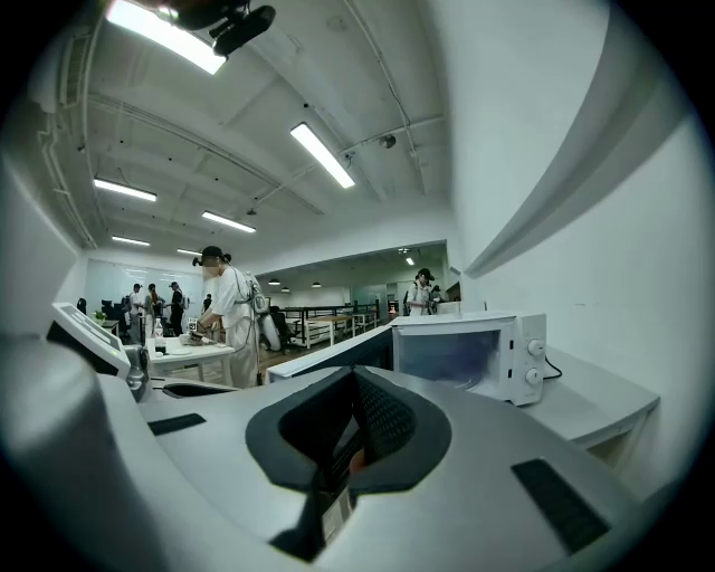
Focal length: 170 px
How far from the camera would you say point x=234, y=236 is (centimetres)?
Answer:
503.1 centimetres
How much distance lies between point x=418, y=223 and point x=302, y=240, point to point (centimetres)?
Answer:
280.4 centimetres
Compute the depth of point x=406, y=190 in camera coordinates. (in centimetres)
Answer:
295.2 centimetres
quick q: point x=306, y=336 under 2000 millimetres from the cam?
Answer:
No
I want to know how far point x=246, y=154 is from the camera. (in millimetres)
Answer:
1962 millimetres
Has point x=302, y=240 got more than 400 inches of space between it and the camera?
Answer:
No
